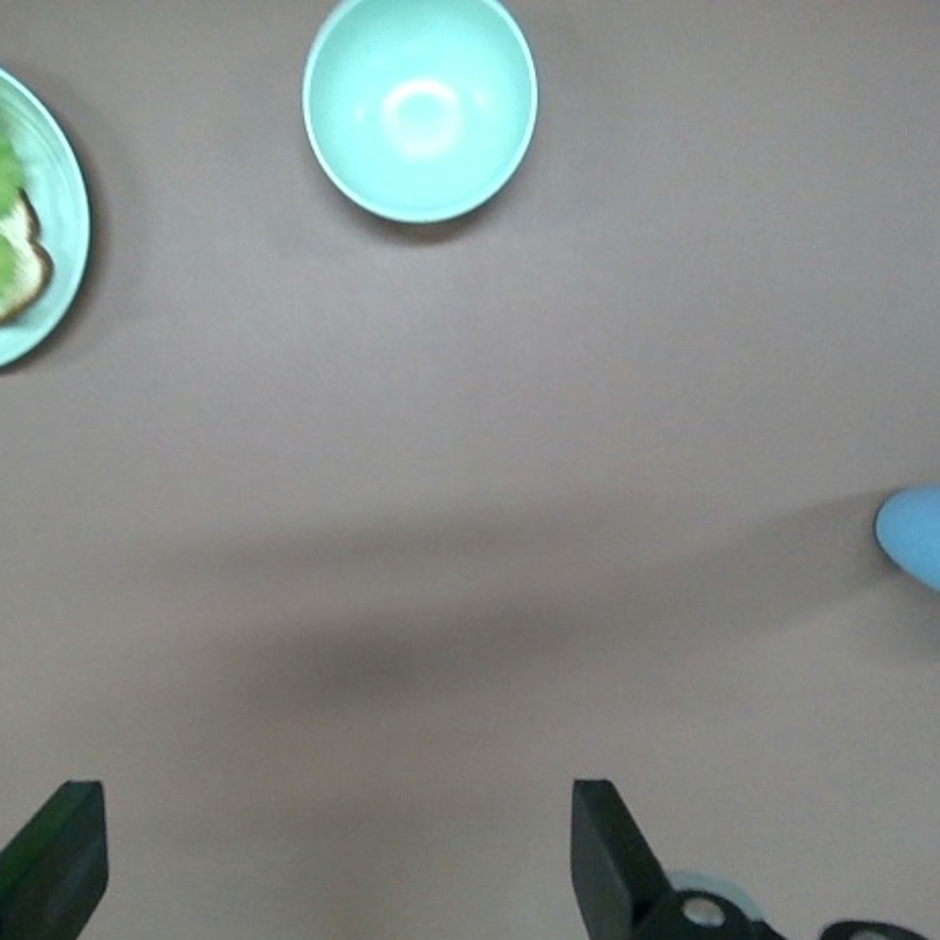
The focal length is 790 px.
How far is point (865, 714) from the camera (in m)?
0.575
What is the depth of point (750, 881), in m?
0.599
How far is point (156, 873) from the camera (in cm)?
60.0
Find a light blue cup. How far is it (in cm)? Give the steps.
Location: (417, 86)
Endpoints: (305, 111), (536, 111)
Size in the image = 536 - 305 = 231 px
Physical size ≈ 13.7 cm
Depth = focal length × physical size / size in the image = 790 × 13.7 / 231 = 46.9 cm
